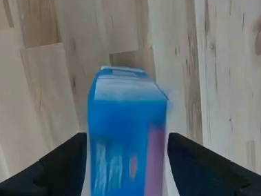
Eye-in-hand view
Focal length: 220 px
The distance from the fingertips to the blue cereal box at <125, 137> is 0.2 inches.
